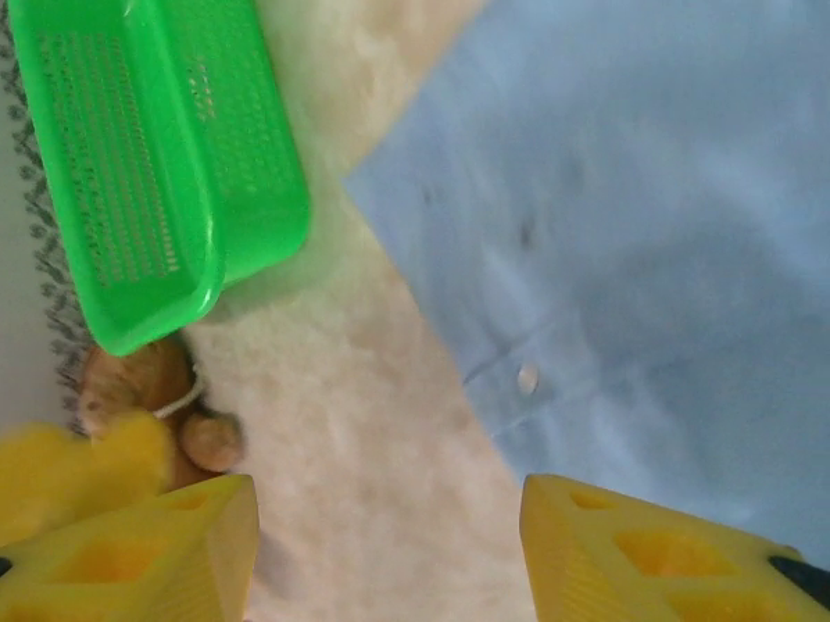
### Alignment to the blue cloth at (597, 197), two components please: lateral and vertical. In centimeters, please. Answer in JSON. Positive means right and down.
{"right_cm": 9.4, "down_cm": -0.6}

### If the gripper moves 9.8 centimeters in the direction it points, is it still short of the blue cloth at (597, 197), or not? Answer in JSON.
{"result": true}

